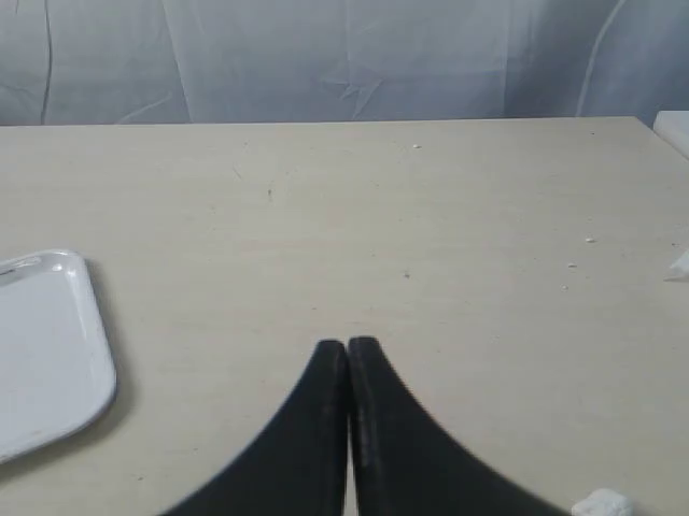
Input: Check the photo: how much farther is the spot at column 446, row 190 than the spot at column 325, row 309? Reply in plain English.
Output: I'd say 14.4 cm.
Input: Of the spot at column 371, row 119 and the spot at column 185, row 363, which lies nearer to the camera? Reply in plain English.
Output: It looks like the spot at column 185, row 363 is nearer.
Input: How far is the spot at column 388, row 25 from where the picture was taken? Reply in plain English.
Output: It's about 72.9 cm away.
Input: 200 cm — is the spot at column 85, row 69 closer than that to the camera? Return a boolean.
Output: true
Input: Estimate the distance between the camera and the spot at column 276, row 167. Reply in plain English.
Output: That's 57.6 cm.
